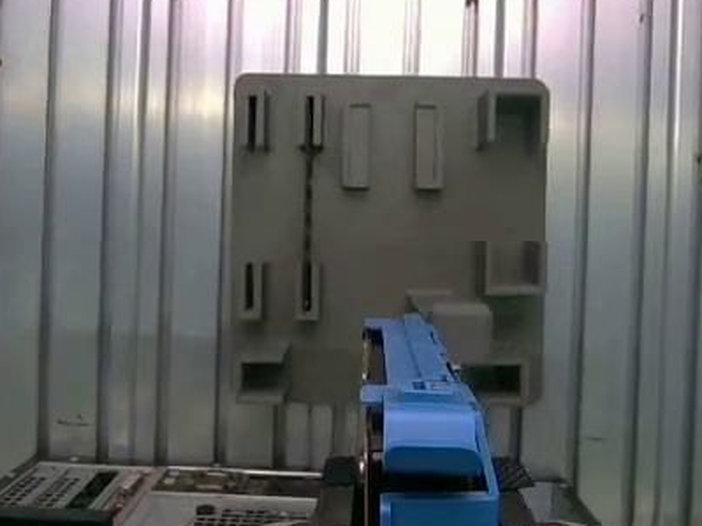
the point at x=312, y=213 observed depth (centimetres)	46.2
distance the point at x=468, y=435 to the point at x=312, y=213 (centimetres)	34.0
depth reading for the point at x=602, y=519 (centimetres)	48.2
